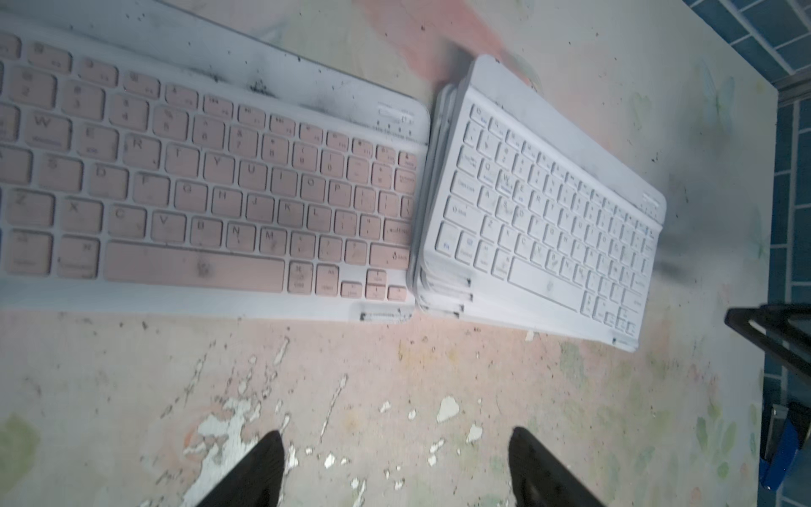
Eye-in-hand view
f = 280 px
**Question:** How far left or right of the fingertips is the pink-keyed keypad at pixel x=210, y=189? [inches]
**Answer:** left by 4.1

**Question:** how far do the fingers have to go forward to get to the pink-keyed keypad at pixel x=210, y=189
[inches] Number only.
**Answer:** 3.7

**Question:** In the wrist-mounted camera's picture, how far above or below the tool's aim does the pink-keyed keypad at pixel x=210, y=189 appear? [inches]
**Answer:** up by 2.1

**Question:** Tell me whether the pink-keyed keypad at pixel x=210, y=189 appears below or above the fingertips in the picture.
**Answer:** above

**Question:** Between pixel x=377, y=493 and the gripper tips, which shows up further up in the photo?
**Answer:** the gripper tips

